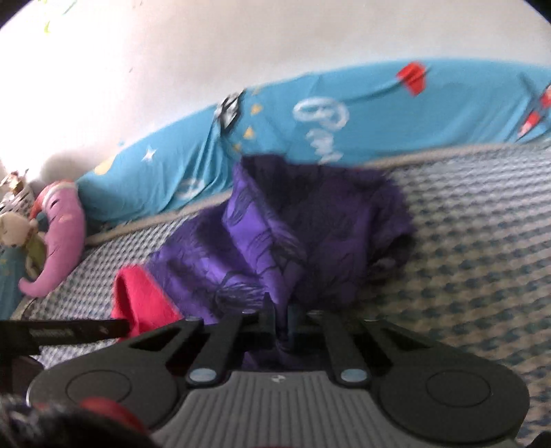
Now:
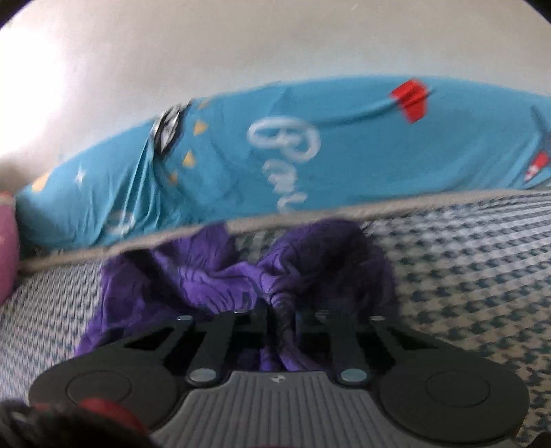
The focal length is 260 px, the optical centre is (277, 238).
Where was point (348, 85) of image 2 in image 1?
[364, 71]
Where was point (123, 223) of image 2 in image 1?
[193, 188]
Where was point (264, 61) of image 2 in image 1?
[298, 56]
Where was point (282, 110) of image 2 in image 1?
[318, 92]
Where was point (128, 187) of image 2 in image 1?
[198, 159]
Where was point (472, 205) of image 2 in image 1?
[472, 155]
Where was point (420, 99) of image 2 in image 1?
[420, 77]
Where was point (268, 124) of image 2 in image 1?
[308, 103]
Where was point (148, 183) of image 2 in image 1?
[216, 153]
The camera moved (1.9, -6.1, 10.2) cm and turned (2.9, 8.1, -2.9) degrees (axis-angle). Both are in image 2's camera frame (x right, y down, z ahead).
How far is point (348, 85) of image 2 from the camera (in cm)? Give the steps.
Same point in image 1: (364, 71)
Lens distortion: too large to triangulate
Depth by eye ≈ 27.8 cm
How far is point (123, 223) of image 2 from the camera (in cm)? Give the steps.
Same point in image 1: (193, 188)
Lens distortion: too large to triangulate
Depth by eye ≈ 36.5 cm
